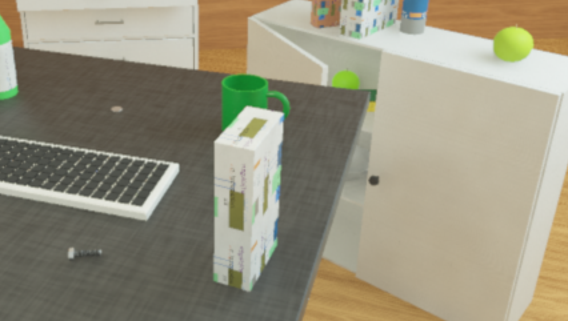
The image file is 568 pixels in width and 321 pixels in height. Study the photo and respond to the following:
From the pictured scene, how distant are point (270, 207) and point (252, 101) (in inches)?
12.18

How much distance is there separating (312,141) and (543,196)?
0.79m

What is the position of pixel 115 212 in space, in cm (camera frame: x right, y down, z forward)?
(-21.9, 6.9, 88.3)

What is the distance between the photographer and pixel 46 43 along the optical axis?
2.64 m

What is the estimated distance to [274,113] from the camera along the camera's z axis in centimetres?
76.2

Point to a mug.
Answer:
(247,99)

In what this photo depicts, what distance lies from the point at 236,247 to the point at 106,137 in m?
0.41

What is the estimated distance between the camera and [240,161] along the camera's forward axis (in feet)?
2.30

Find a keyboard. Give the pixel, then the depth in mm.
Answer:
(32, 171), 940 mm

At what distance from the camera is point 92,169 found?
94.9 centimetres

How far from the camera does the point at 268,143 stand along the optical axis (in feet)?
2.40

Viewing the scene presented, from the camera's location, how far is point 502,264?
1730 mm

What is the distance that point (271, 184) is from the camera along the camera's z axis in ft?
2.55

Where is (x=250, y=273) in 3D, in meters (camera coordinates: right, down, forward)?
(-0.038, 0.124, 0.766)

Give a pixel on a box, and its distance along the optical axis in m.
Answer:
(247, 196), 0.719 m

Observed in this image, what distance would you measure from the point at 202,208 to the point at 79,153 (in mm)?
217

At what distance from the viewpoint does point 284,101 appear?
107.9 cm
